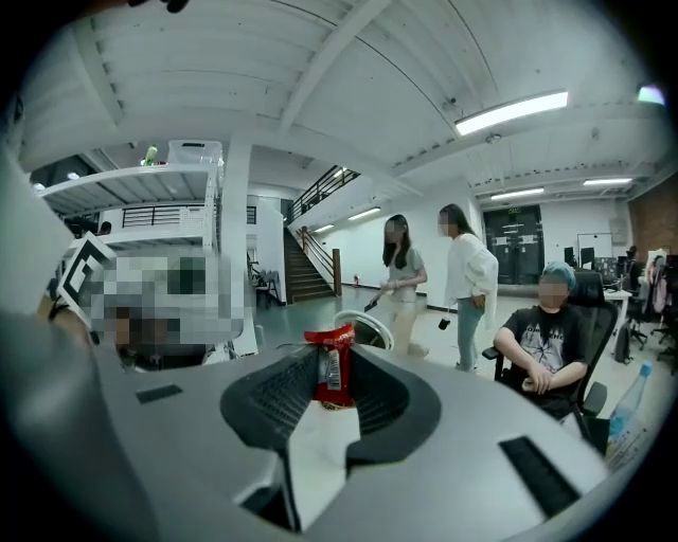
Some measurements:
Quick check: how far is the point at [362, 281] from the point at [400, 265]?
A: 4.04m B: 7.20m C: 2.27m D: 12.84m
A: 4.04m
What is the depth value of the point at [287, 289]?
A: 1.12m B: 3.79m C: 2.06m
B: 3.79m
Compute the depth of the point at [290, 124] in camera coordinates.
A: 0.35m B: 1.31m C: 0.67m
B: 1.31m
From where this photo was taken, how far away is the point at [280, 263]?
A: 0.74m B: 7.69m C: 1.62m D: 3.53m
D: 3.53m
